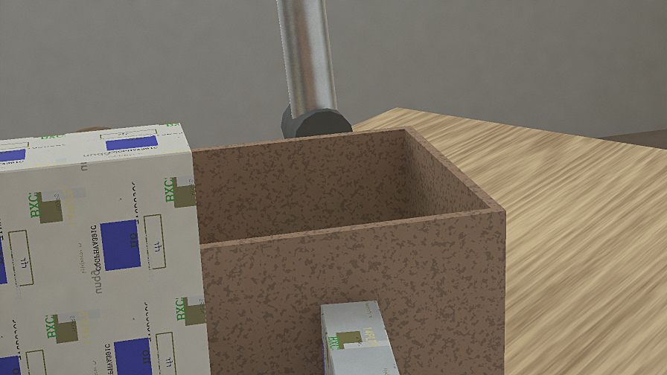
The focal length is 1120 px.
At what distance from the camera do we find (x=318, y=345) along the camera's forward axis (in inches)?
27.39

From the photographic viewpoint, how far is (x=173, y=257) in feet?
1.827

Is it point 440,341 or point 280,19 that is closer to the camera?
point 440,341

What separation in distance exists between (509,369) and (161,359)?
1.496ft

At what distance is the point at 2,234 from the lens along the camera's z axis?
53.3 centimetres

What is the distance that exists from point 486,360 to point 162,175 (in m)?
0.286

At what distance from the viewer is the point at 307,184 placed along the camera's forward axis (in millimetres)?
868

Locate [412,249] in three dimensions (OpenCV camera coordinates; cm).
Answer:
(4.9, 3.8, 69.0)

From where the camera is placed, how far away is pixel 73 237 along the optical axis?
1.778ft

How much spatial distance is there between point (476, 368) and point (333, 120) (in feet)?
1.267

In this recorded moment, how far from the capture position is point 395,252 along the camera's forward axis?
688mm

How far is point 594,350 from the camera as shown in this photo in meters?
0.983

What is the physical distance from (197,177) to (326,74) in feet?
0.821

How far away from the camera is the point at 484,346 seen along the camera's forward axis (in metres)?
0.724

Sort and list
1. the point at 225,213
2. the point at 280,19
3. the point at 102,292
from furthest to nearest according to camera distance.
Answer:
the point at 280,19, the point at 225,213, the point at 102,292

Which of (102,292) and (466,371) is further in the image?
(466,371)

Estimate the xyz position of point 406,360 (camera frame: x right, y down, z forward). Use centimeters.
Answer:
(4.7, 11.0, 71.4)

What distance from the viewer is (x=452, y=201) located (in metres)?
0.776

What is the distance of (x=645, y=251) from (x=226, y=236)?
1.706 feet

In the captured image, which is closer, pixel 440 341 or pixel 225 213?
pixel 440 341

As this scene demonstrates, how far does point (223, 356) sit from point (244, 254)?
0.220 ft

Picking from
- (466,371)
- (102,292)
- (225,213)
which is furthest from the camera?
(225,213)

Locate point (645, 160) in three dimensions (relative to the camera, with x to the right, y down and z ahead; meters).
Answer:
(0.407, -0.036, 1.466)
